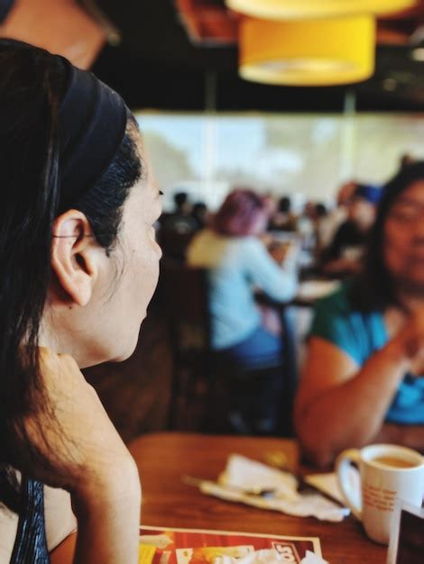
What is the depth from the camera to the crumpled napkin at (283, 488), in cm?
112.9
